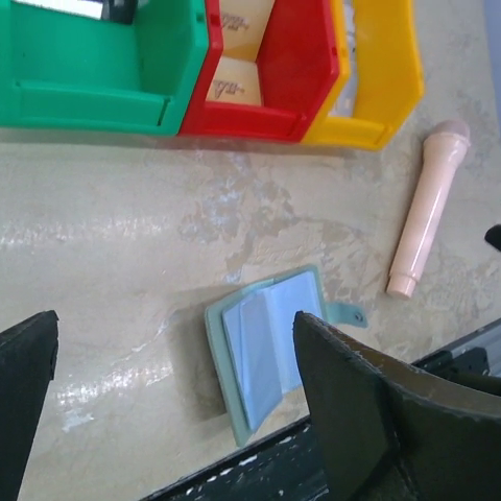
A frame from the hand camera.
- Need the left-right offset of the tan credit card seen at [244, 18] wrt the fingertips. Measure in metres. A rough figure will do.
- 0.05 m to the right.
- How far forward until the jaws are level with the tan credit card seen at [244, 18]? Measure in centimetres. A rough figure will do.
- 29 cm.
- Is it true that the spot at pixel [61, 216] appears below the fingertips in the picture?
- No.
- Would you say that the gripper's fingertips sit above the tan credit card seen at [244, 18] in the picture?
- No.
